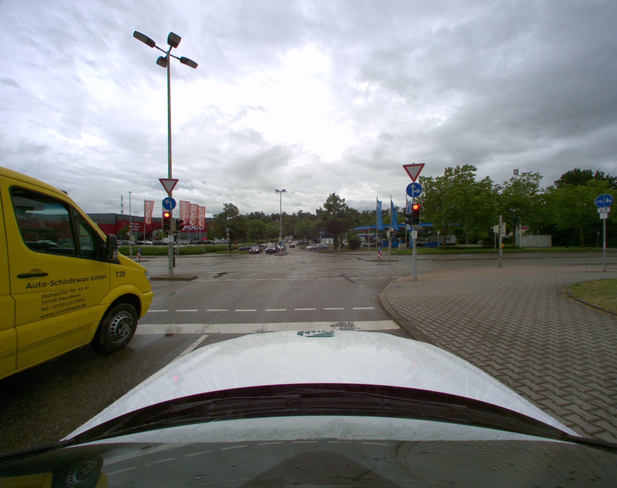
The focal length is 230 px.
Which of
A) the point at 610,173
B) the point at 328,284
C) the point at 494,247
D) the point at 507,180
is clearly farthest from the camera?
the point at 610,173

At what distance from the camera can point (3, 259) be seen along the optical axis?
6.80 feet

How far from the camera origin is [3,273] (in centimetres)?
208

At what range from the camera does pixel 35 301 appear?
231cm

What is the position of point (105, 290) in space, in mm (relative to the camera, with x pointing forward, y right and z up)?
(3129, -2806, -636)

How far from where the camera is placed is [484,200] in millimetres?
28485

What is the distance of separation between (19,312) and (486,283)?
10339 millimetres

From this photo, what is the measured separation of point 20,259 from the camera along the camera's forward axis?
221 centimetres

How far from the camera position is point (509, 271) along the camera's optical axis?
10976 millimetres

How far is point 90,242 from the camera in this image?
3.03m

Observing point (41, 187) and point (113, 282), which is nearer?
point (41, 187)

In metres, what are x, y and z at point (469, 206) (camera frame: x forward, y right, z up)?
(29.79, 20.25, 4.56)

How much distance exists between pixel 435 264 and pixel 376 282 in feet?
32.1

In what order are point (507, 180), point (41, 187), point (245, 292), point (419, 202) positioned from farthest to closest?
point (507, 180)
point (419, 202)
point (245, 292)
point (41, 187)

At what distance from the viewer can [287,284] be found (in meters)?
9.09

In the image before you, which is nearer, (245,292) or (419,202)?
(245,292)

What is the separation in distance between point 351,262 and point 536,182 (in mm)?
36364

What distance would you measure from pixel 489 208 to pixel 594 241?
3940 centimetres

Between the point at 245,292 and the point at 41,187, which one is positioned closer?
the point at 41,187

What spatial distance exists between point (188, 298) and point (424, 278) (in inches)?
344

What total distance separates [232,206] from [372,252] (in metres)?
28.1

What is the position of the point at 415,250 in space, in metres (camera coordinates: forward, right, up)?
(35.21, 15.62, -1.24)

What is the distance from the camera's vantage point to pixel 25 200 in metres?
2.29
